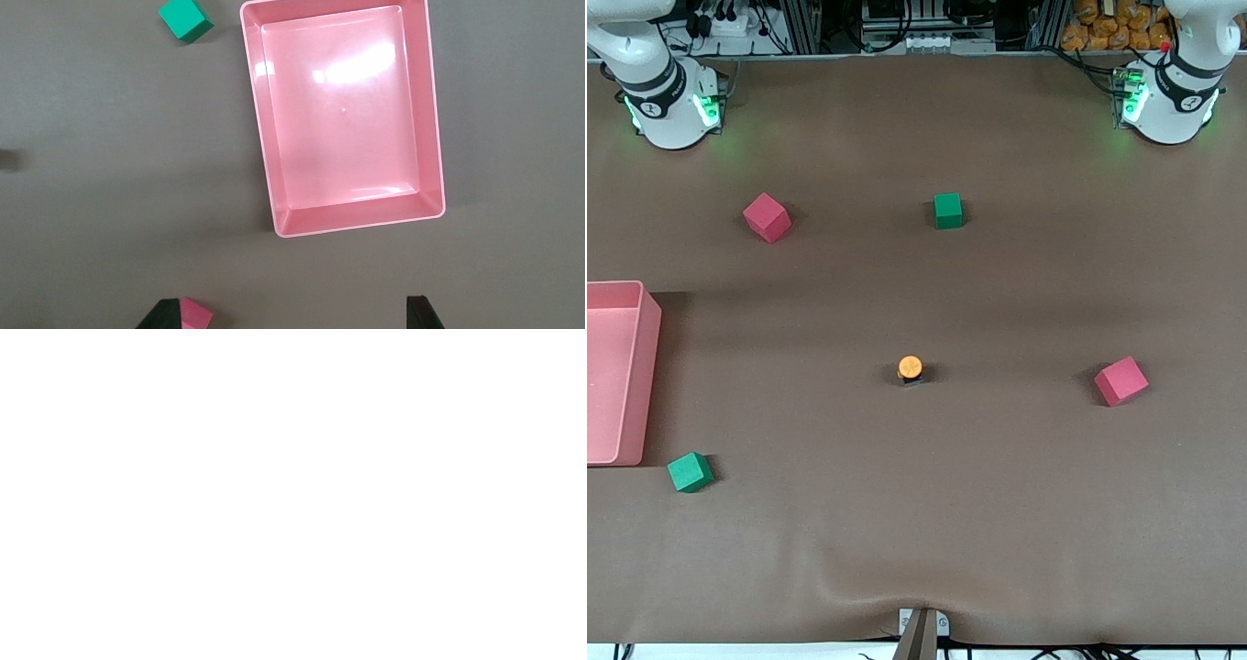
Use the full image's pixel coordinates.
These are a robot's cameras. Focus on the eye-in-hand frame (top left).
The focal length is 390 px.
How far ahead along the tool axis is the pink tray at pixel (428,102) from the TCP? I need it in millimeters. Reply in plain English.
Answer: Only counting the approach direction, the pink tray at pixel (428,102) is forward of the fingertip plane by 371 mm.
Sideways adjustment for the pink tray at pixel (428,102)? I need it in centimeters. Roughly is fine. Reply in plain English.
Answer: The horizontal offset in the image from the tool tip to the pink tray at pixel (428,102) is 16 cm right.
